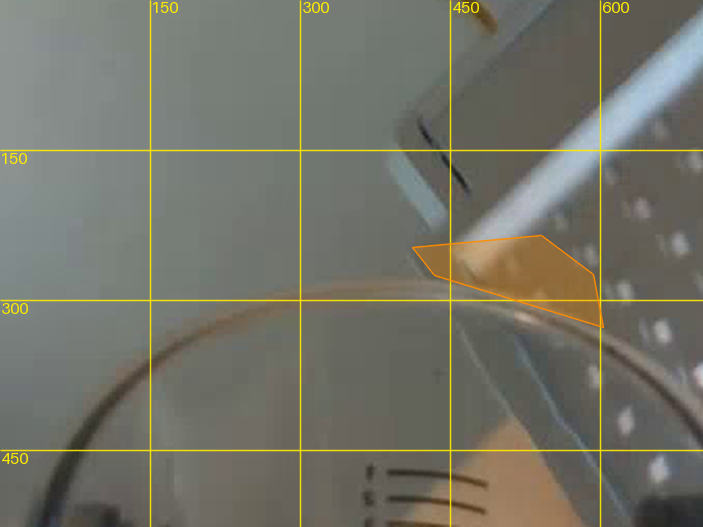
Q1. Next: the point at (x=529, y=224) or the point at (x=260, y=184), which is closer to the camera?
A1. The point at (x=529, y=224)

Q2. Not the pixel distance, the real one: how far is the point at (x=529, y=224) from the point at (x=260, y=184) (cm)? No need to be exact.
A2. Roughly 77 cm

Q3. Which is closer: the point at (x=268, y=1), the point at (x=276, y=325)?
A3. The point at (x=276, y=325)

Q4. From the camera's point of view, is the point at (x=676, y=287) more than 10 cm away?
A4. Yes

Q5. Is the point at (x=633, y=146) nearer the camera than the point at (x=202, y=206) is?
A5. Yes

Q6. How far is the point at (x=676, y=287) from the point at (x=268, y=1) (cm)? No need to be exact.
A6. Roughly 76 cm

